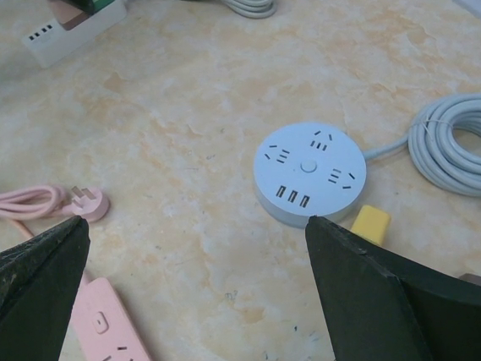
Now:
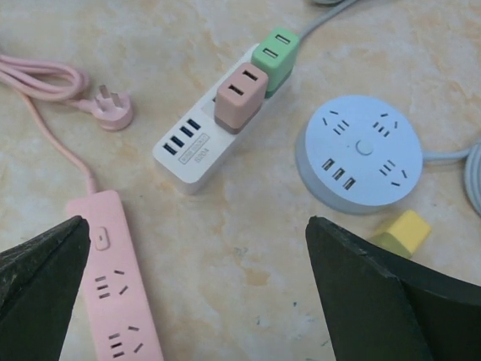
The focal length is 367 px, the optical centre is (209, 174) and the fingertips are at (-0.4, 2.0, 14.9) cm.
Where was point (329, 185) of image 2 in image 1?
[287, 209]
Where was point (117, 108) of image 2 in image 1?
[92, 200]
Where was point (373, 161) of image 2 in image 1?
[320, 174]
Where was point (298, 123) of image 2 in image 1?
[250, 166]
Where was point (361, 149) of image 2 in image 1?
[306, 168]
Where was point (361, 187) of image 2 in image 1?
[316, 200]
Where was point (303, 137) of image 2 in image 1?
[253, 176]
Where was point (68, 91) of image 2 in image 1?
[49, 204]
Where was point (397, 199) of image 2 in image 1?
[353, 200]
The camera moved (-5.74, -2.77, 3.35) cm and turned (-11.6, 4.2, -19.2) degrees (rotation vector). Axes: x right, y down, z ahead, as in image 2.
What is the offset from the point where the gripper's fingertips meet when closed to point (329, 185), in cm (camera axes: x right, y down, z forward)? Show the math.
Same point in image 1: (287, 209)
Lens distortion: small
Corrected for the turn = (287, 209) rotated by (11.6, -4.2, 19.2) degrees = (256, 155)
Disparity in x = 256 − 329 = -73 px
Pixels from centre = 256 − 209 = 47 px
Depth = (focal length × move right − pixels from centre × move ahead) ÷ disparity = (367 × (-5.74) − 47 × 3.35) ÷ (-73) = (-2106.58 − 157.45) ÷ (-73) = -2264.03 ÷ (-73) = 31.0 cm
Right of the camera = (x − centre x) × depth ÷ focal length = (329 − 209) × 31.0 ÷ 367 = 10.1 cm
Down from the camera = (y − centre y) × depth ÷ focal length = (185 − 174) × 31.0 ÷ 367 = 0.9 cm
Offset = (right, down, depth) − fingertips = (10.1, 0.9, 31.0) − (-0.4, 2.0, 14.9) = (10.5, -1.1, 16.1) cm
If I closed now, would that point be between the fingertips? no
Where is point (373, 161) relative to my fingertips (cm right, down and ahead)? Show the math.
Same point in image 1: (320, 174)
Lens distortion: small
Corrected for the turn = (320, 174) rotated by (11.6, -4.2, 19.2) degrees = (299, 133)
Disparity in x = 299 − 373 = -74 px
Pixels from centre = 299 − 209 = 90 px
Depth = (focal length × move right − pixels from centre × move ahead) ÷ disparity = (367 × (-5.74) − 90 × 3.35) ÷ (-74) = (-2106.58 − 301.5) ÷ (-74) = -2408.08 ÷ (-74) = 32.5 cm
Right of the camera = (x − centre x) × depth ÷ focal length = (373 − 209) × 32.5 ÷ 367 = 14.5 cm
Down from the camera = (y − centre y) × depth ÷ focal length = (161 − 174) × 32.5 ÷ 367 = -1.2 cm
Offset = (right, down, depth) − fingertips = (14.5, -1.2, 32.5) − (-0.4, 2.0, 14.9) = (14.9, -3.2, 17.6) cm
If I closed now, would that point be between the fingertips? no
